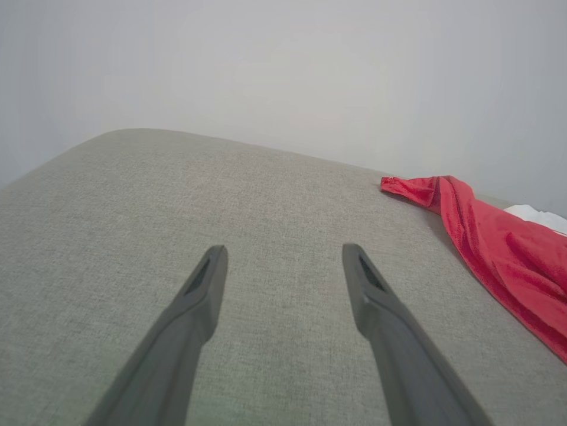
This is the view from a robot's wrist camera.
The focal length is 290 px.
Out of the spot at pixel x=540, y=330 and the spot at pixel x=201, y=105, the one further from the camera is the spot at pixel x=201, y=105.
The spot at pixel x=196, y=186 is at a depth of 32 centimetres.
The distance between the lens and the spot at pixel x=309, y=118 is 56 centimetres.
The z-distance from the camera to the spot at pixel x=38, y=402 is 15 centimetres.
